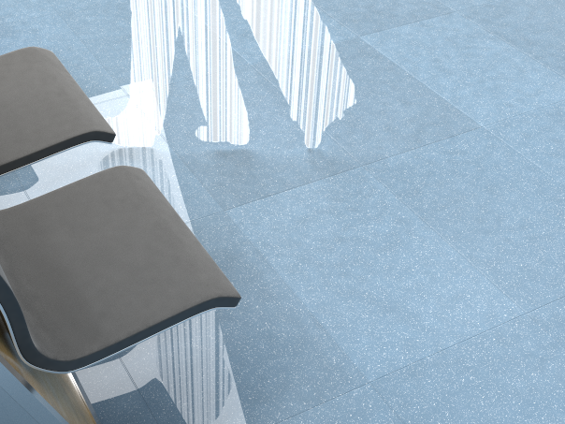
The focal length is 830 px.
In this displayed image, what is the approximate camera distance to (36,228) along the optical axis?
5.73ft

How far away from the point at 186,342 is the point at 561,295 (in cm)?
100

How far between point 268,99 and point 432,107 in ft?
1.89

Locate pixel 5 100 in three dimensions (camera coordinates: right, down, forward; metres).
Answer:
(-0.72, -0.29, 2.13)

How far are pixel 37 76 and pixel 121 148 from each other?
1.69 ft

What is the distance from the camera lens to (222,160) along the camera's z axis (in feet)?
8.68

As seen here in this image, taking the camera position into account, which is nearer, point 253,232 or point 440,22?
point 253,232

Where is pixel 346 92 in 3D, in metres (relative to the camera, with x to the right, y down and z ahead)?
(0.20, -0.37, 2.60)

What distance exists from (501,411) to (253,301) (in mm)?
666

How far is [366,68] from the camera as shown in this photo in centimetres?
315

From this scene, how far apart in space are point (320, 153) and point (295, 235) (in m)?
0.42

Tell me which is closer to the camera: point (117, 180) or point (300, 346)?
point (117, 180)

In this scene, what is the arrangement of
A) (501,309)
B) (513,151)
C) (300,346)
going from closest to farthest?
(300,346) < (501,309) < (513,151)

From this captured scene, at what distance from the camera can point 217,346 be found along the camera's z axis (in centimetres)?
202

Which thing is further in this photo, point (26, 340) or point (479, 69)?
point (479, 69)

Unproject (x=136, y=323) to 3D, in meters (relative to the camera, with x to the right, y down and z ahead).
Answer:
(-0.27, 0.21, 1.53)

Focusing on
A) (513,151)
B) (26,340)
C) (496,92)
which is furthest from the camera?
(496,92)

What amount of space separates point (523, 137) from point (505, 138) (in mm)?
61

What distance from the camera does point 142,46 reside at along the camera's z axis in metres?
2.47

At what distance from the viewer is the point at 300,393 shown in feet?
6.30

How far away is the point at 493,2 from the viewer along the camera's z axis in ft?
12.0

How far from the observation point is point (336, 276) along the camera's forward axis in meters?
2.24

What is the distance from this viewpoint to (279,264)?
2270 millimetres
